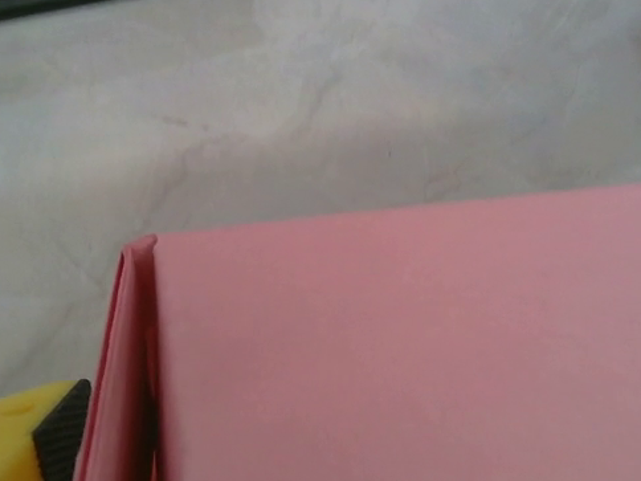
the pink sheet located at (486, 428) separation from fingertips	0.04 m
